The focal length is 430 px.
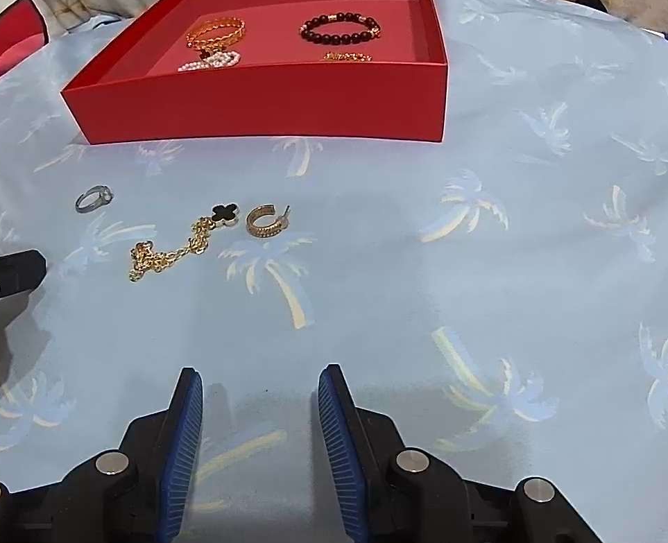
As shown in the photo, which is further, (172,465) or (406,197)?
(406,197)

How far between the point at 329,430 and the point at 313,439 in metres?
0.022

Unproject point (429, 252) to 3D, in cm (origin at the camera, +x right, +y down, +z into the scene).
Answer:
(4.0, -0.8, 17.7)

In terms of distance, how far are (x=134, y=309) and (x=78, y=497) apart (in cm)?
11.4

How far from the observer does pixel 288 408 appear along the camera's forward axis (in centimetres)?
13.4

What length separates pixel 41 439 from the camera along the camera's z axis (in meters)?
0.122

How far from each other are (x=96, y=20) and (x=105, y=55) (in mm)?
384

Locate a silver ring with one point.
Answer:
(93, 198)

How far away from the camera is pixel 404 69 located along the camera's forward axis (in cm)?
19.7

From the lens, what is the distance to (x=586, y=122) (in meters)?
0.242

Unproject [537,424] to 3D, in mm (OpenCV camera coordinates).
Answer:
(69, 49, 125)

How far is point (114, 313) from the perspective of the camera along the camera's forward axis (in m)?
0.162

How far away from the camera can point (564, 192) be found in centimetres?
20.1

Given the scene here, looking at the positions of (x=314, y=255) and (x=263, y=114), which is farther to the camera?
(x=263, y=114)

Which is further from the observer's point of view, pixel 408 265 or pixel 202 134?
pixel 202 134

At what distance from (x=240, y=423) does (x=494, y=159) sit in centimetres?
18.6

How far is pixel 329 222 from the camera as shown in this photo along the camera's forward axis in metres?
0.192

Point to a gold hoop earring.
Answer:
[268, 219]

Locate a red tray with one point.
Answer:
(257, 107)

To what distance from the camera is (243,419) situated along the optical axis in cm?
13.1
